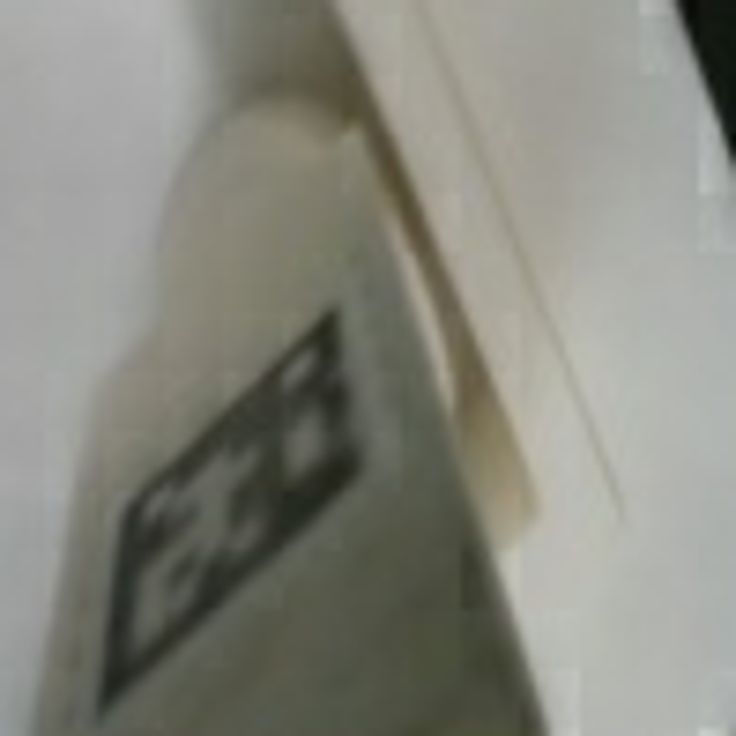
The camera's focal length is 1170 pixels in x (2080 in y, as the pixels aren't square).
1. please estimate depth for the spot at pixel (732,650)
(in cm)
Depth: 13 cm.
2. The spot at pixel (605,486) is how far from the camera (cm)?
I'd say 13 cm.
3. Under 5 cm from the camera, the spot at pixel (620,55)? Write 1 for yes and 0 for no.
0
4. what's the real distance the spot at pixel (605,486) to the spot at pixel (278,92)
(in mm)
Somewhere around 47 mm.
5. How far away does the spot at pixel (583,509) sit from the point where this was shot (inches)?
About 5 in.
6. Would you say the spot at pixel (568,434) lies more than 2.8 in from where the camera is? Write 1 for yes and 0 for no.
1
